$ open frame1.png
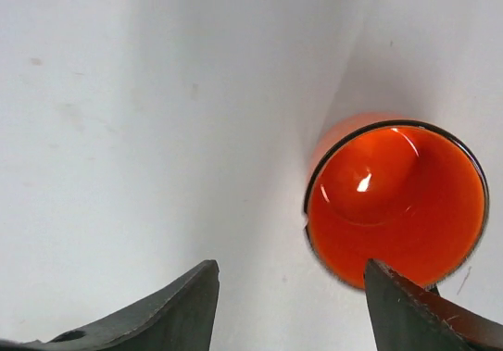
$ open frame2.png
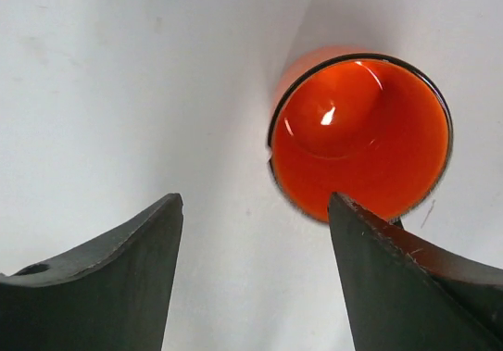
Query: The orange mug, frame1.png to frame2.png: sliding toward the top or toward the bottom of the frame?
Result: toward the top
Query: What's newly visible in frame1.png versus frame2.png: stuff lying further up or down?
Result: up
